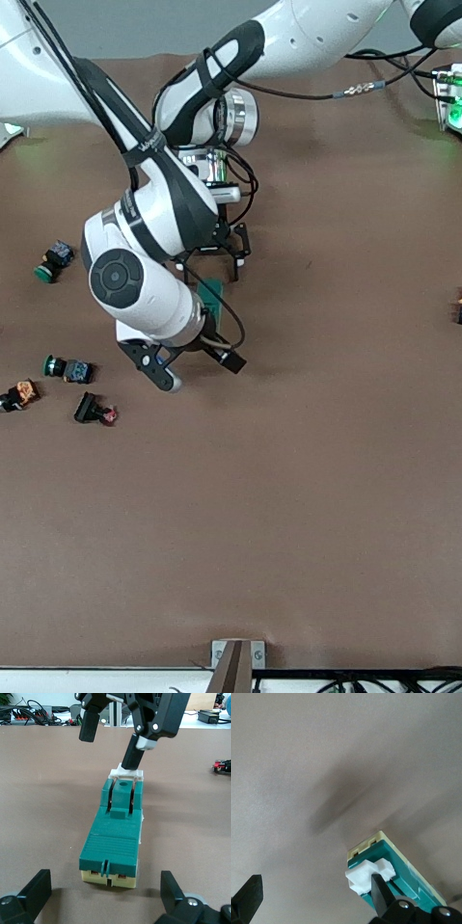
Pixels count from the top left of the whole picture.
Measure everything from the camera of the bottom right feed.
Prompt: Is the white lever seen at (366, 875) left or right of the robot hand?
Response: Right, no doubt.

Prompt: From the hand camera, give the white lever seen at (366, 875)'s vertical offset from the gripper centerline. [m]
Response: You need 0.009 m up.

